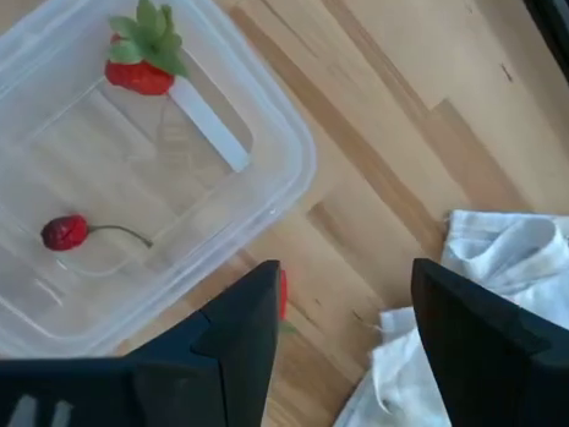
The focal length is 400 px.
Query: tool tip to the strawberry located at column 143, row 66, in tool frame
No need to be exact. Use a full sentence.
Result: It needs 92 mm to the left, 54 mm up and 110 mm forward.
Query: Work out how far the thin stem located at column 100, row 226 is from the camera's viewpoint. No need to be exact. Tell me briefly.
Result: It's 220 mm away.
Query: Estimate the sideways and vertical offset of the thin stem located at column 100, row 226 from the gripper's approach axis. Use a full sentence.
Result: Move the gripper 127 mm to the left and 30 mm down.
